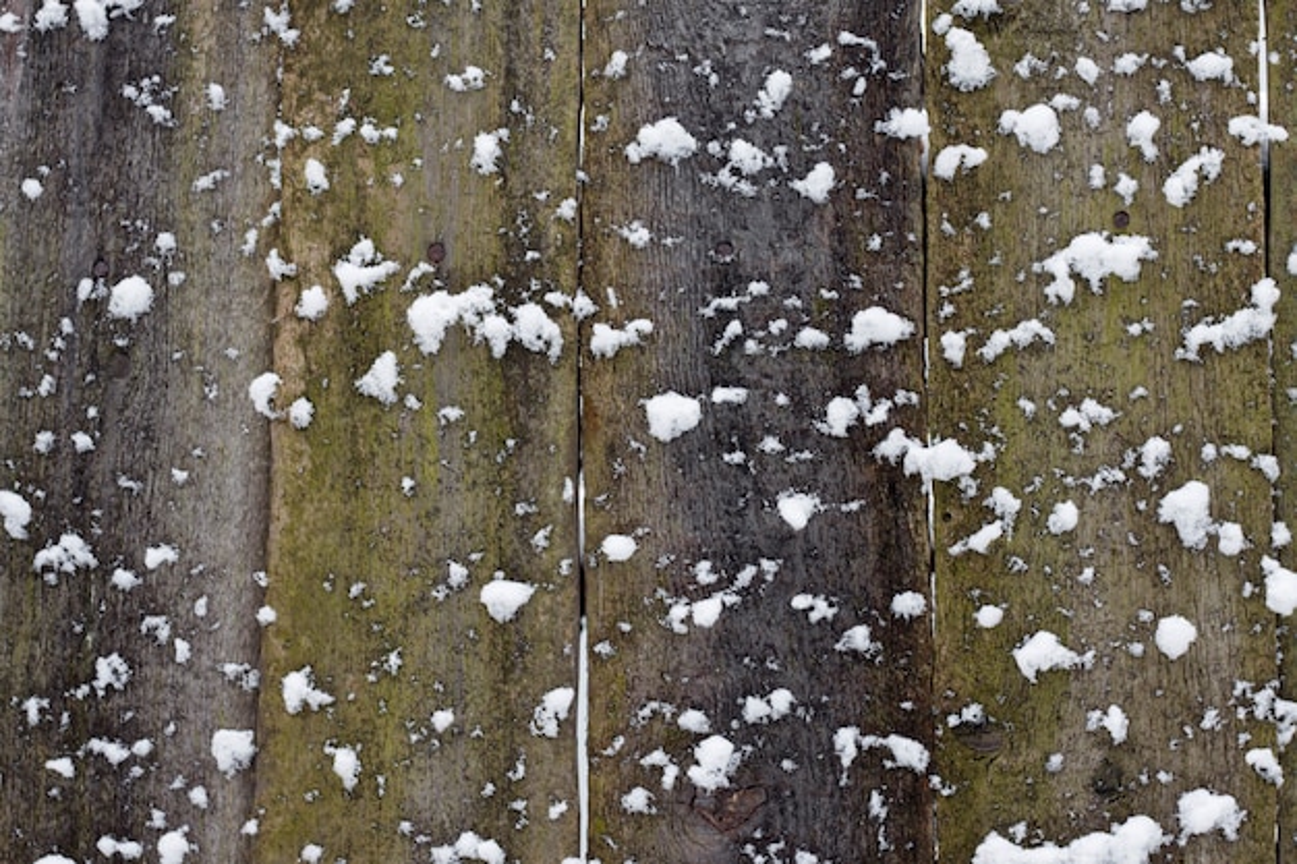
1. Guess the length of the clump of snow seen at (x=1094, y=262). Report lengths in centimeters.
around 4.9 cm
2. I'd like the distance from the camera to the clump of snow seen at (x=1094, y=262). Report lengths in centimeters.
around 65.1 cm
